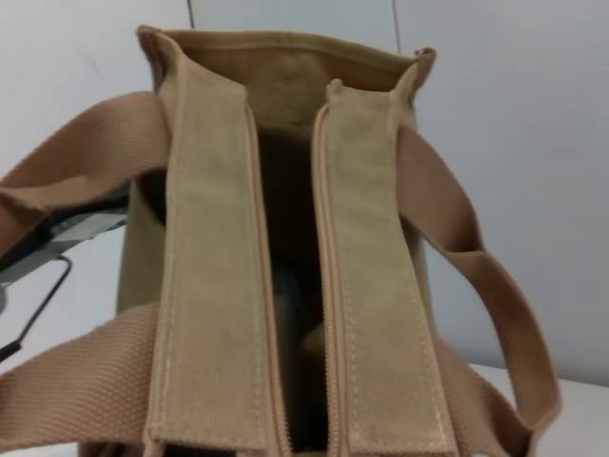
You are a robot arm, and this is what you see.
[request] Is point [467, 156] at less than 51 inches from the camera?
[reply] Yes
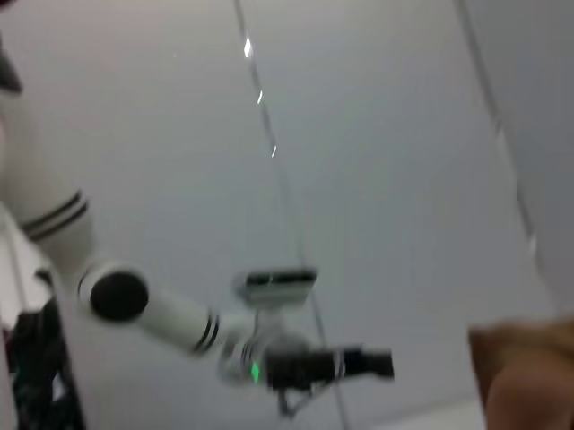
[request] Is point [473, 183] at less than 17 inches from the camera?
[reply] No
